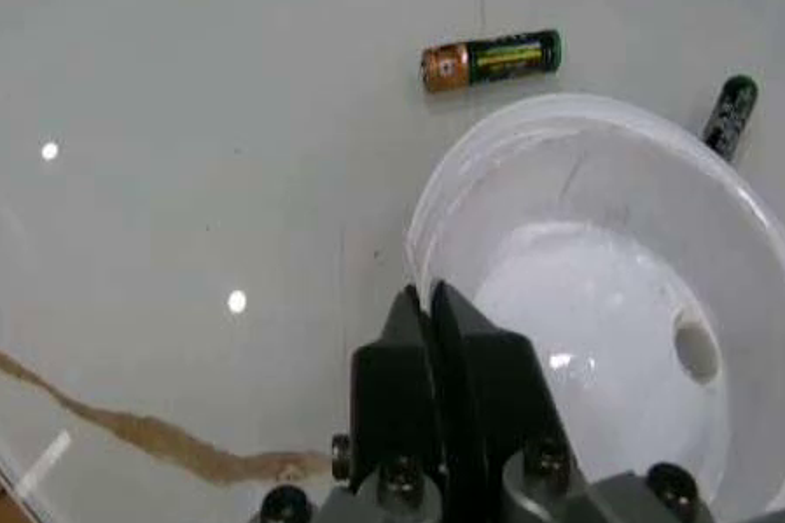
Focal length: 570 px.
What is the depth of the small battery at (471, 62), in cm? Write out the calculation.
Actual size ≈ 4.3 cm
Edges: (422, 71), (560, 47)
Size in pixels = √((560 − 422)² + (71 − 47)²) = 140 px
Distance = focal length × actual size / size in pixels = 570 × 4.3 / 140 = 17.5 cm
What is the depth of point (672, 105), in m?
0.173
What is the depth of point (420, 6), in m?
0.192
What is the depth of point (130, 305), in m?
0.150
